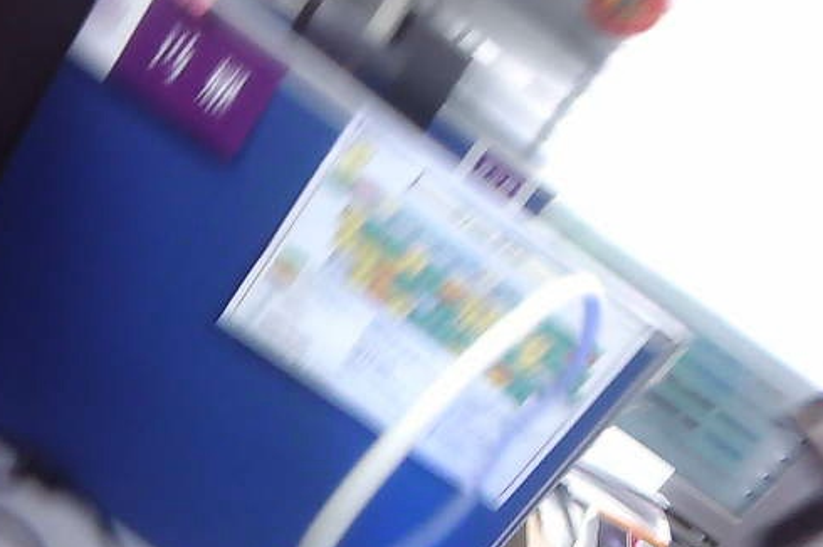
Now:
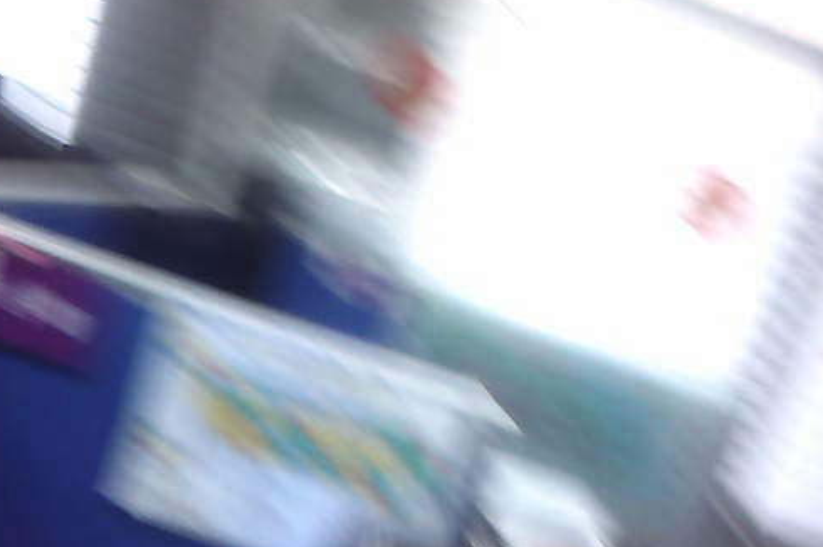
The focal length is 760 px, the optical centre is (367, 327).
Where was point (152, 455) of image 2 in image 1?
[277, 277]
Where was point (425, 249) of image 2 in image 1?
[567, 156]
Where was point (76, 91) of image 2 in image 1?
out of view
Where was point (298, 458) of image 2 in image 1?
[431, 320]
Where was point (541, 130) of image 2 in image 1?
[737, 54]
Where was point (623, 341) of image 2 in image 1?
[751, 310]
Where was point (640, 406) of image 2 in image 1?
[745, 383]
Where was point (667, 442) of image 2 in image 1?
[761, 427]
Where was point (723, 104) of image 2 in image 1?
out of view
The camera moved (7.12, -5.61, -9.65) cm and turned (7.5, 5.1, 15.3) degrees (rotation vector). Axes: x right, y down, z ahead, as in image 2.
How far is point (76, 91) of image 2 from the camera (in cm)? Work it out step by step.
Match in image 1: out of view, so can't triangulate
Depth by eye ≈ 181.6 cm
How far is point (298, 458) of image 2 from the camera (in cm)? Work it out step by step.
Match in image 1: (431, 320)
Lens distortion: small
Without the rotation = (431, 320) rotated by (-7.5, -5.1, -15.3) degrees = (373, 411)
Disparity in x = 373 − 298 = 75 px
Pixels from centre = 373 − 367 = 6 px
Depth = (focal length × move right − pixels from centre × move ahead) / disparity = (760 × 7.12 − 6 × (-9.65)) / 75 = (5411.2 − (-57.9)) / 75 = 5469.1 / 75 = 72.9 cm
